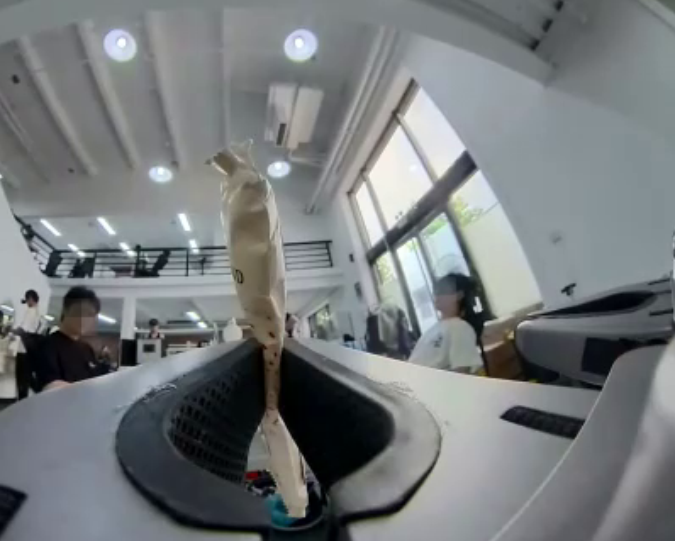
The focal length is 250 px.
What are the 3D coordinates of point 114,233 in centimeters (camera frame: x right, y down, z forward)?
(-555.7, -71.6, 486.7)

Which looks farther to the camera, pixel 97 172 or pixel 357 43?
pixel 97 172

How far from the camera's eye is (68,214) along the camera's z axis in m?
4.08

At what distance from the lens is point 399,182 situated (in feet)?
15.30

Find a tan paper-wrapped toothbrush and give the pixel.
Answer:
(255, 275)

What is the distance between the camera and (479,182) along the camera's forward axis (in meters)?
3.20

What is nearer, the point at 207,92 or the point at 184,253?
the point at 207,92

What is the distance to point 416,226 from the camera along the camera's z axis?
14.478ft

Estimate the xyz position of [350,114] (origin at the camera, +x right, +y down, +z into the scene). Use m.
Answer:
(0.359, -2.808, 4.224)

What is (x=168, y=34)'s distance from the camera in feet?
8.49

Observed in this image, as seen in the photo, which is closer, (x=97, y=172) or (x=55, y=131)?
(x=55, y=131)

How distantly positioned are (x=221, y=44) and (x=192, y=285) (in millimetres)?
5131

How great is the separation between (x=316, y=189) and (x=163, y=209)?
12.792 ft

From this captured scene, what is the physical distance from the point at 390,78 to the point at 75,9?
4.32 m

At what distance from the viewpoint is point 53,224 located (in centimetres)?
404.9

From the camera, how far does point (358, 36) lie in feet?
11.66

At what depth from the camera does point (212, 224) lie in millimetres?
5803

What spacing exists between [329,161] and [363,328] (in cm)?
364.4
